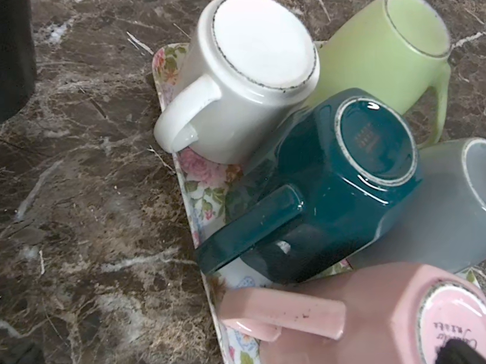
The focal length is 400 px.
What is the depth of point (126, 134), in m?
0.275
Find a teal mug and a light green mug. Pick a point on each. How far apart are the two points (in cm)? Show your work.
Teal mug: at (323, 189), depth ~ 18.6 cm
Light green mug: at (386, 54), depth ~ 26.3 cm
Gap across the image ~ 9.5 cm
Depth gap = 26.3 - 18.6 = 7.7 cm
Total distance = sqrt(gap across the image**2 + depth gap**2) = sqrt(9.5**2 + 7.7**2) = 12.2 cm
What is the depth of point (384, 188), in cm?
18.0
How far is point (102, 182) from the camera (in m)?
0.255
